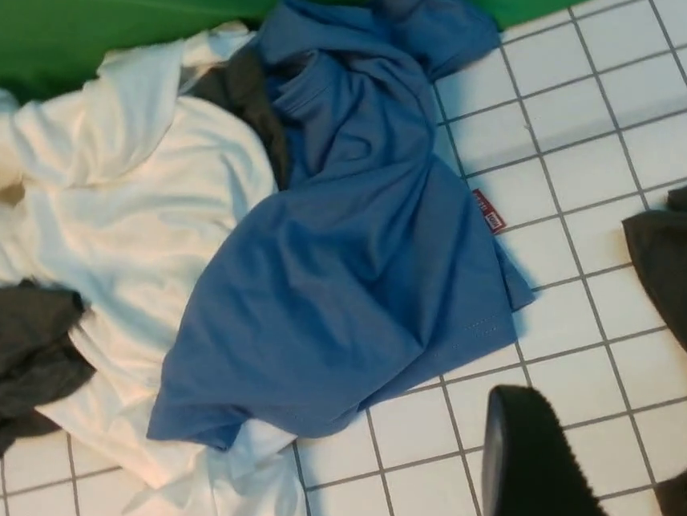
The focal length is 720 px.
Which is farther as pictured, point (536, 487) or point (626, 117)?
point (626, 117)

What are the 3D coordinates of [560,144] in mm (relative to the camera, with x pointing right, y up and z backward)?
(132, 69, -443)

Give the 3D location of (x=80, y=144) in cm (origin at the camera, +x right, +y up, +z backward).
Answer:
(-15.4, 6.7, -42.4)

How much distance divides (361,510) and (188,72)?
27.8 centimetres

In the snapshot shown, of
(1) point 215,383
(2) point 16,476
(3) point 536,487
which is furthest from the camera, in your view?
(2) point 16,476

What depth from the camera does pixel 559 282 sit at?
424 mm

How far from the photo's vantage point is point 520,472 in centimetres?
9.0

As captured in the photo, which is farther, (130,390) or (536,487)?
(130,390)

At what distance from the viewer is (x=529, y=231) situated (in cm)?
43.4

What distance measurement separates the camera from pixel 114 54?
1.471 ft

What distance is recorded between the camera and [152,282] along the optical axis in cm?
42.0

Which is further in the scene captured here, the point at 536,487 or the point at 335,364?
the point at 335,364

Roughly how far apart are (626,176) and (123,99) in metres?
0.300

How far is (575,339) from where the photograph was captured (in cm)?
41.5

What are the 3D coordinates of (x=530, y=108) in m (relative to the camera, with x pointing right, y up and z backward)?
(0.116, 0.093, -0.452)

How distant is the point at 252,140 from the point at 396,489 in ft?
0.717

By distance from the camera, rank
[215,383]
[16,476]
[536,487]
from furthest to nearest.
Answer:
[16,476], [215,383], [536,487]

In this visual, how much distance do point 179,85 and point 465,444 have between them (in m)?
0.271

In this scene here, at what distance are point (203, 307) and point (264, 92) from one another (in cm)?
13.3

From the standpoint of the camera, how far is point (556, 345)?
41.6 cm

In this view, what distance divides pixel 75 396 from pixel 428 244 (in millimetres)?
230

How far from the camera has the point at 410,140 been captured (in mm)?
430

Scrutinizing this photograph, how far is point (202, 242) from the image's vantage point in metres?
0.414
